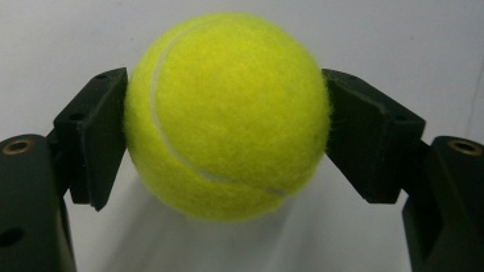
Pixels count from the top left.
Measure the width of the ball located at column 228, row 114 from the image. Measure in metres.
About 0.068 m across.

